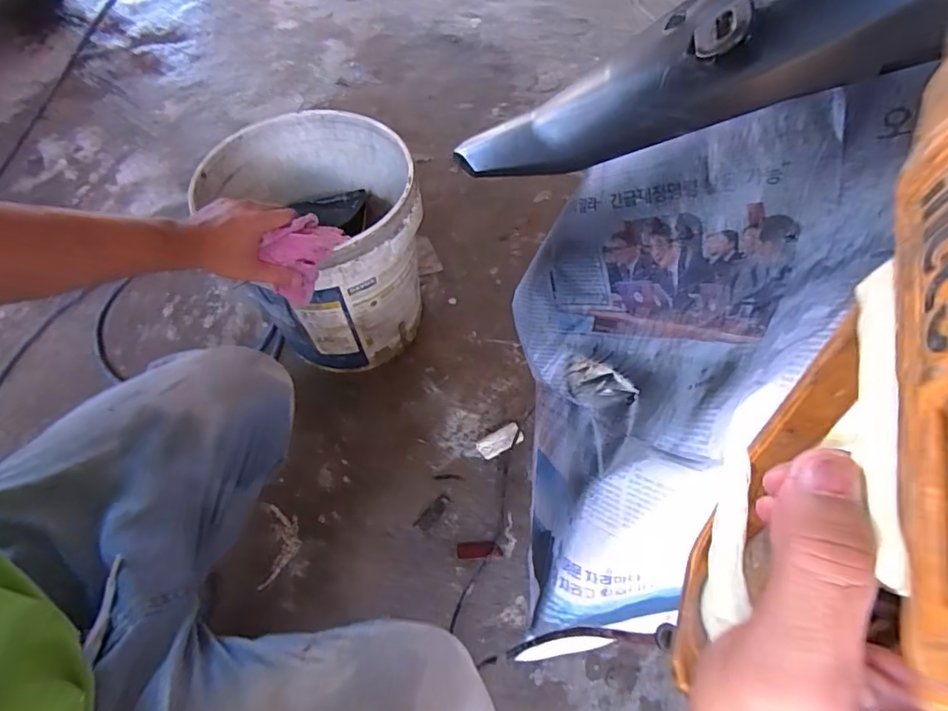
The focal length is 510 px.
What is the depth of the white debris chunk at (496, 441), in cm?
84.3
